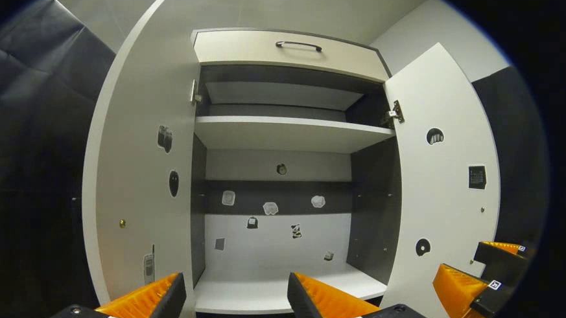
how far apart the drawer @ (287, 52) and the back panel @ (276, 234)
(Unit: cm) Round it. Approx. 59 centimetres
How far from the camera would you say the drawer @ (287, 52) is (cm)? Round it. Approx. 45 centimetres
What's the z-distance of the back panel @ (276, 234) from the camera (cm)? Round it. Approx. 61 centimetres
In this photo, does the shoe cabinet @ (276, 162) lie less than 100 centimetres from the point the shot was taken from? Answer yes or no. Yes
